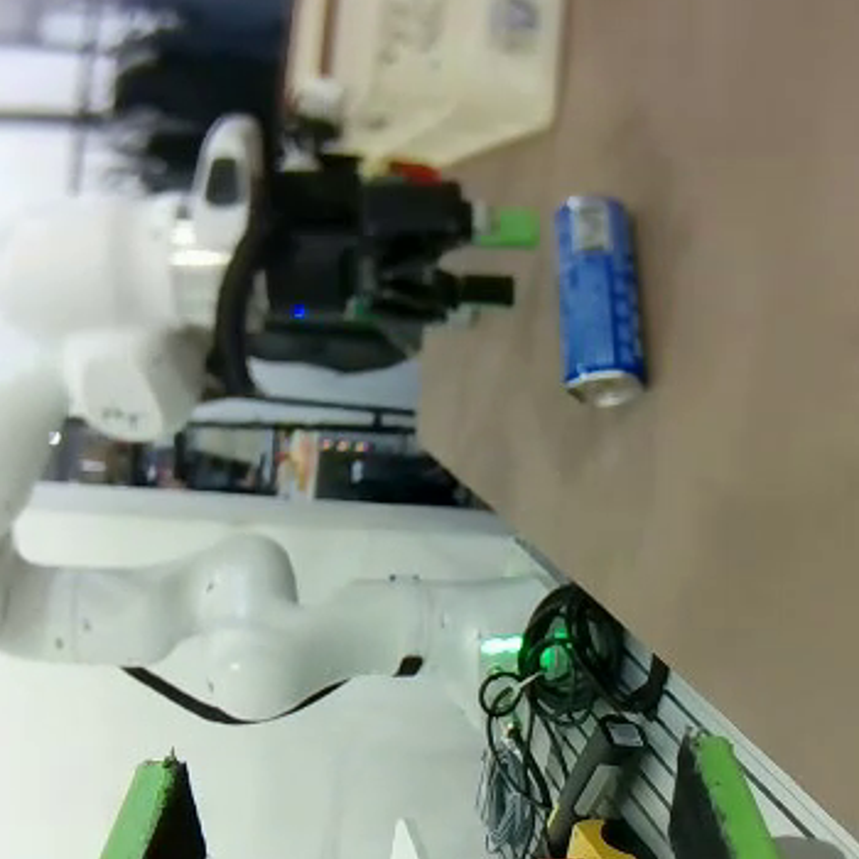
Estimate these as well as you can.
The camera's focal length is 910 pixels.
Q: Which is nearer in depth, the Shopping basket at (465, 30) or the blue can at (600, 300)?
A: blue can
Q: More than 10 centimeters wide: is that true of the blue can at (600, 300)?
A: No.
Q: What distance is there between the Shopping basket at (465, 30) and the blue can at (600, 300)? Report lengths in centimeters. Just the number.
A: 30.1
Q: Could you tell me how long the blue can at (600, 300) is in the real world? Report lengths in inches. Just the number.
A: 5.5
